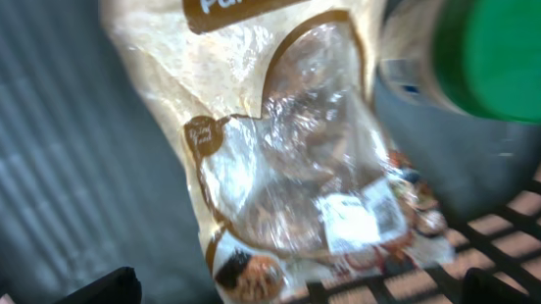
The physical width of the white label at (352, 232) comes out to 2.7 cm.
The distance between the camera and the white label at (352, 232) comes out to 18.7 cm.
